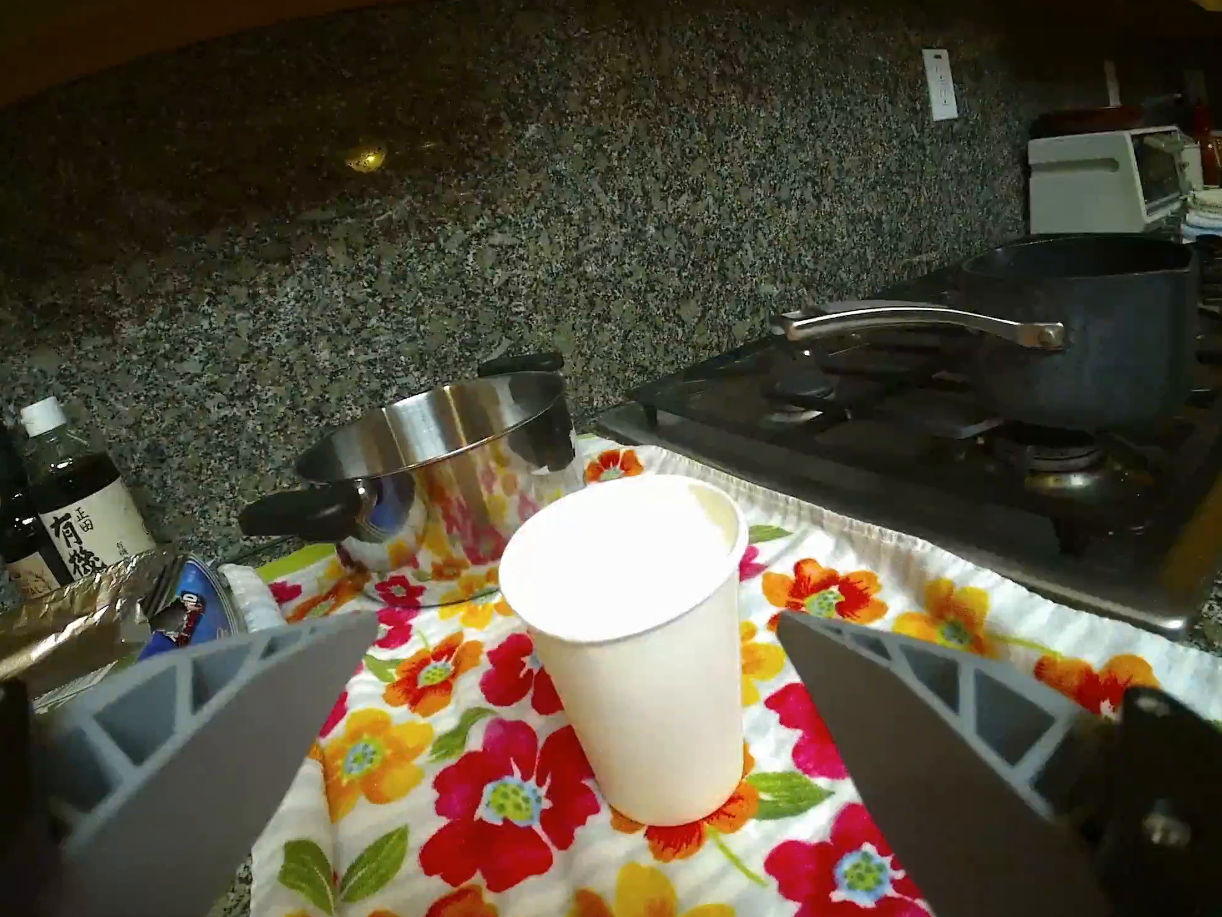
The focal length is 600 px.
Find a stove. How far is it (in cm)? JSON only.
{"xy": [1121, 525], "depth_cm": 25.4}
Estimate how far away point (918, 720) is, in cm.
7.4
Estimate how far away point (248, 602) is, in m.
0.391
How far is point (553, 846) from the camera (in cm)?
21.3
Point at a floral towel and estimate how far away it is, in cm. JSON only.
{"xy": [456, 912], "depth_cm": 19.6}
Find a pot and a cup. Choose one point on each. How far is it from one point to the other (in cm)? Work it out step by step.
Pot: pixel (423, 486), depth ≈ 33.6 cm
Cup: pixel (616, 577), depth ≈ 22.8 cm
Offset across the image ≈ 10.5 cm
Depth offset = 33.6 - 22.8 = 10.8 cm
Straight-line distance = √(offset across the image² + depth offset²) = √(10.5² + 10.8²) = 15.1 cm
